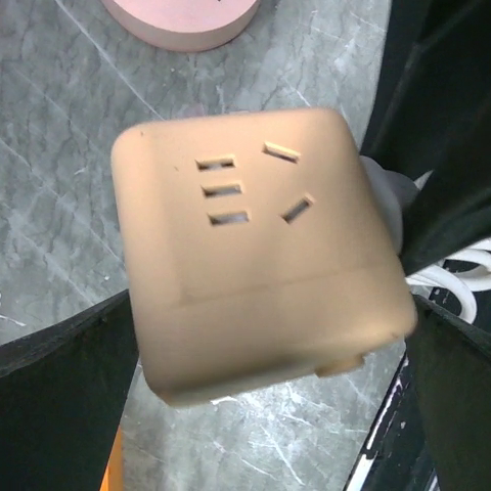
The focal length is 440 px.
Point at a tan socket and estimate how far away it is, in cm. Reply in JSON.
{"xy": [269, 294], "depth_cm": 8.4}
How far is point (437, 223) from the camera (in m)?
0.102
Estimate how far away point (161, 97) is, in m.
0.262
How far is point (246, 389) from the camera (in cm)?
8.3
